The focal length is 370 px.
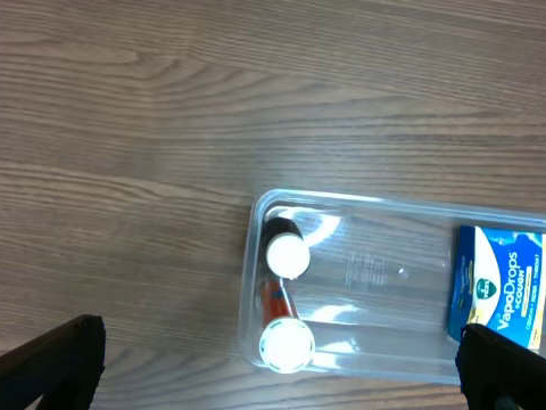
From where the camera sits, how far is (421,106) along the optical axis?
0.375 metres

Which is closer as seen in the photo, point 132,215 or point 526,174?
point 132,215

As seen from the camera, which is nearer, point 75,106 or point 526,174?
point 75,106

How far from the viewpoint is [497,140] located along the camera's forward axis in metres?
0.380

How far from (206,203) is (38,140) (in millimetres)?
168

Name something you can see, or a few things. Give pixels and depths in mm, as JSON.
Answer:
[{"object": "bottles", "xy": [287, 341], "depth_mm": 178}, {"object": "packet", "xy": [504, 284], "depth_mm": 328}, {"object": "container", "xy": [371, 246], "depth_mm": 370}]

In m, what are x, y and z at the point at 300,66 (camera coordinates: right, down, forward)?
(0.028, -0.138, 0.368)

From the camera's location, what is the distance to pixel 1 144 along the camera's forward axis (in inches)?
13.70

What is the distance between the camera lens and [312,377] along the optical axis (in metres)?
0.364

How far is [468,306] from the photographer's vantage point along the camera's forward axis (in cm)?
33.8

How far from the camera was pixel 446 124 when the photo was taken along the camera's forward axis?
377 millimetres

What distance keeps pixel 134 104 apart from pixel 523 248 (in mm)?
388

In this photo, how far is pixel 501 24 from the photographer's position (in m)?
0.382

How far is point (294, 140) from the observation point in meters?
0.366

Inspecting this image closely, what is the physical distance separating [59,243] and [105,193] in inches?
2.48

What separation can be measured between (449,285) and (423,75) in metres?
0.217

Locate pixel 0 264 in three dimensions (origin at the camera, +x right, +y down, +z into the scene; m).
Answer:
(-0.254, 0.056, 0.346)
